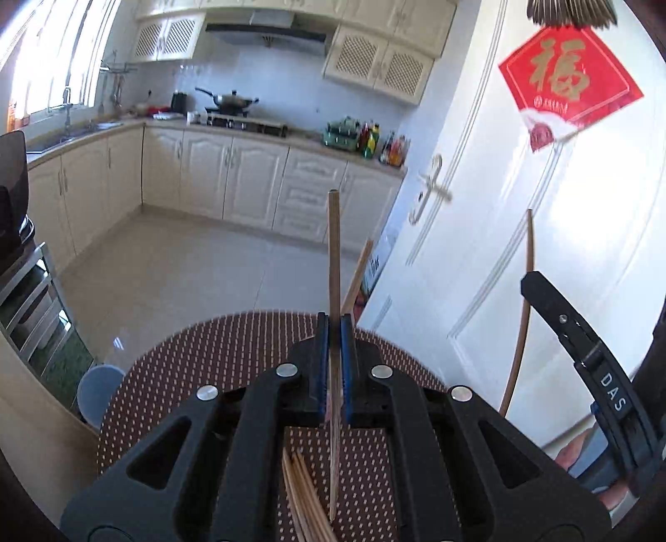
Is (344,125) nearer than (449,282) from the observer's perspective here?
No

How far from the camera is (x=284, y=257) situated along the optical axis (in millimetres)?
1785

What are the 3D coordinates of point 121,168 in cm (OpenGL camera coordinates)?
(-150.4, 63.4, -126.2)

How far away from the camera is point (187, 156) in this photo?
152.8cm

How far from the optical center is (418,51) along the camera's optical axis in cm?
138.6

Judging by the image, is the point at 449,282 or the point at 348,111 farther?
the point at 348,111

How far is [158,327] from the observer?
98.9 cm

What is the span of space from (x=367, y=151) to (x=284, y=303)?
1188 mm

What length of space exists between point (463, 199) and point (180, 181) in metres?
1.859

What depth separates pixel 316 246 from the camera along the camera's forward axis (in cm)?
197.5

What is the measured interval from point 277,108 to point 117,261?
5.464 feet

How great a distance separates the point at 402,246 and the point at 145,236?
1.694 meters

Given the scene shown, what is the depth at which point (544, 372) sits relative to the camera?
0.311 metres

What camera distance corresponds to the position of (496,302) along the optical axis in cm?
47.0

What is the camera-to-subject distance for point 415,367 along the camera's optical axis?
0.417m

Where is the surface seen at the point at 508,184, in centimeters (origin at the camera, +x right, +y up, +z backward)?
(38.2, 16.3, -46.2)

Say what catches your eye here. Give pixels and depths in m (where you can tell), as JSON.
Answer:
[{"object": "metal rack", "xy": [29, 309]}, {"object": "blue stool", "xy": [100, 392]}, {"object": "white door", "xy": [520, 188], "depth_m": 0.426}, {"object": "red paper sign", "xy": [566, 79]}, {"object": "dotted brown mat", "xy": [167, 375], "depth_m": 0.271}, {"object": "tiled kitchen floor", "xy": [187, 275], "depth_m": 1.336}]

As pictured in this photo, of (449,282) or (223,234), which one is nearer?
(449,282)
